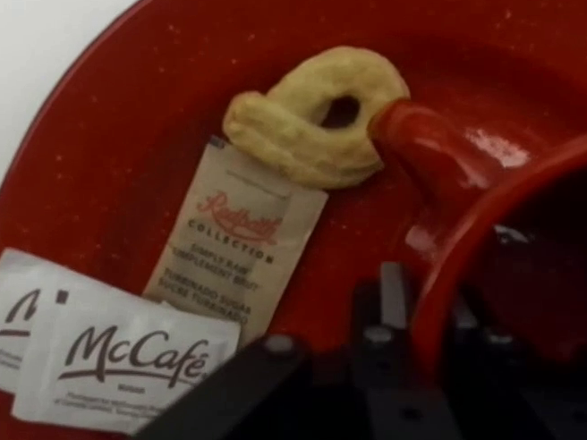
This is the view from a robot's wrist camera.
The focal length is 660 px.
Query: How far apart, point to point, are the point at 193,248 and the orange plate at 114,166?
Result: 36mm
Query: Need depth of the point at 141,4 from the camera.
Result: 197mm
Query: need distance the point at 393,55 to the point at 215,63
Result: 54mm
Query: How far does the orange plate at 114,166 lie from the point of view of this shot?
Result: 208mm
